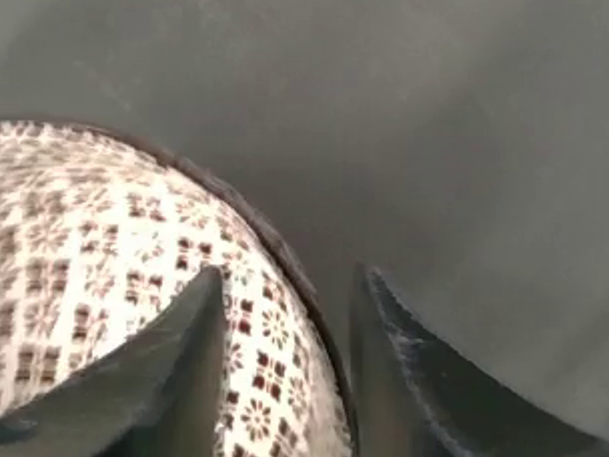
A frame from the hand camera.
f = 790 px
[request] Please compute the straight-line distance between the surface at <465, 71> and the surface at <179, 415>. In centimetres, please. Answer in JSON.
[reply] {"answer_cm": 11.6}
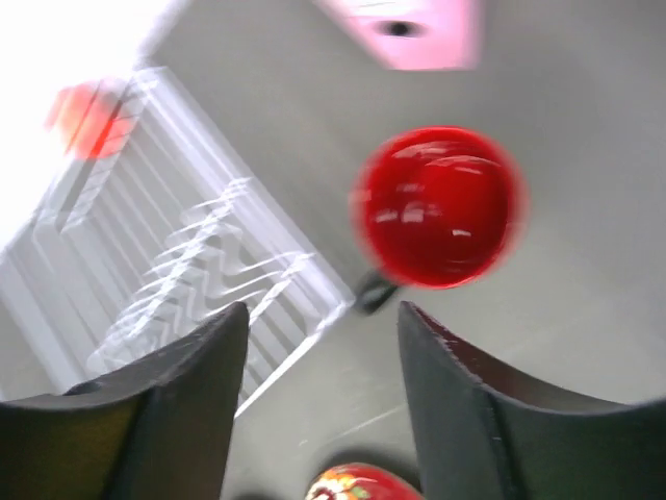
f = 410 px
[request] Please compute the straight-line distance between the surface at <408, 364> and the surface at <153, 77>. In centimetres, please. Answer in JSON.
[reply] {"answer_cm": 51.7}
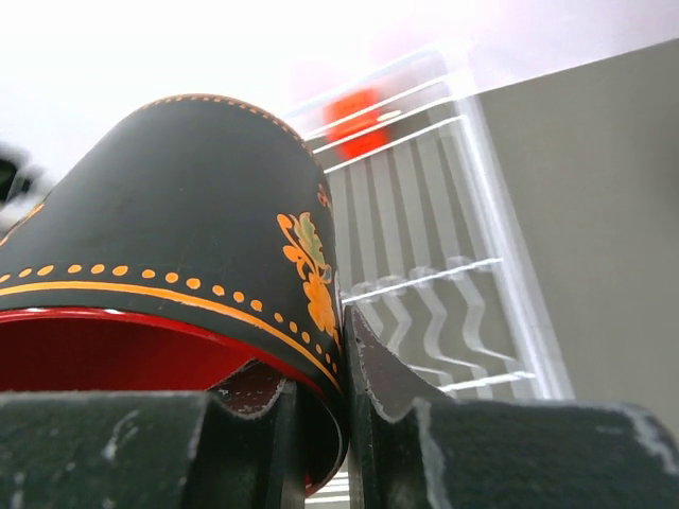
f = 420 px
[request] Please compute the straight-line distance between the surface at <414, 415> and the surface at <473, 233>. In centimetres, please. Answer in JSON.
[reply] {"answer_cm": 42.7}
